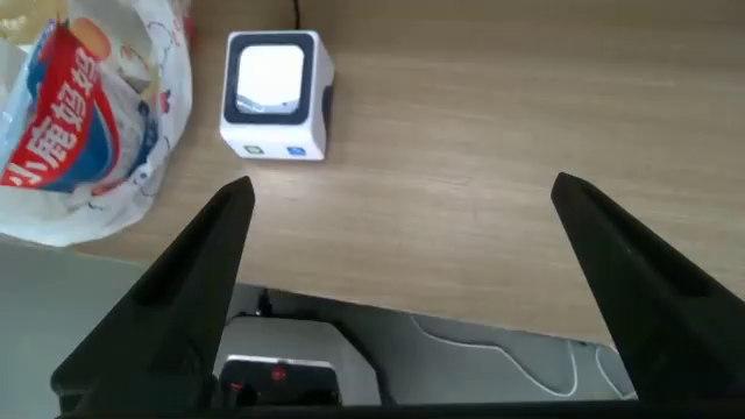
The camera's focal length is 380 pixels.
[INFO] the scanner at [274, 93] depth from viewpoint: 370 mm
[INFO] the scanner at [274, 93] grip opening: 108 mm
